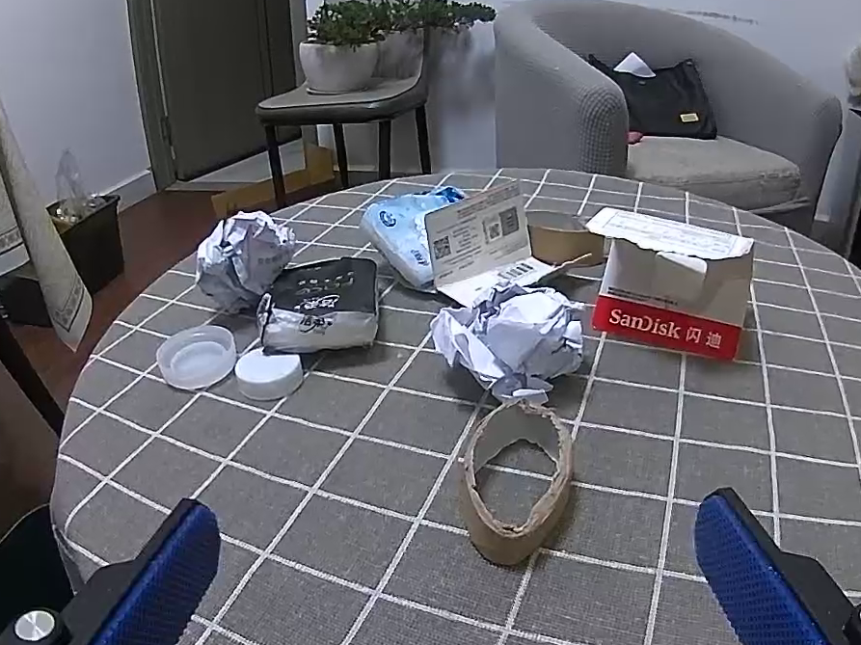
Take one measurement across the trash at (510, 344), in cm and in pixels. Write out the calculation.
True size ≈ 6.1 cm
Endpoints: (433, 344), (582, 344)
Size in the image = 582 - 433 = 149 px
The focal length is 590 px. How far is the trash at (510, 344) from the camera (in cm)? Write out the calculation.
Distance = focal length · true size / size in the image = 590 · 6.1 / 149 = 24.2 cm
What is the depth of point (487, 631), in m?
0.15
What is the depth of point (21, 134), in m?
1.60
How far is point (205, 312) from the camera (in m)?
0.32
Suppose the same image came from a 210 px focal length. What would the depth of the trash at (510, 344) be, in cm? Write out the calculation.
Distance = focal length · true size / size in the image = 210 · 6.1 / 149 = 8.6 cm
